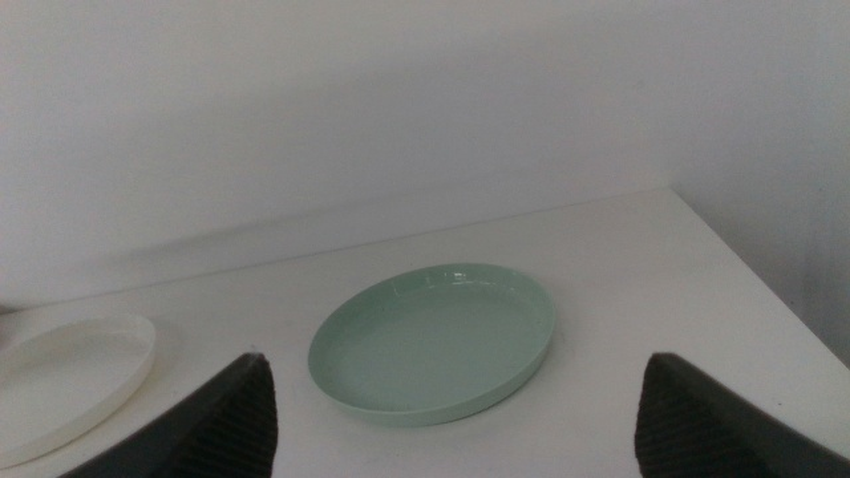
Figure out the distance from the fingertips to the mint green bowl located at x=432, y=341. Around 34.0 cm to the mint green bowl located at x=432, y=341.
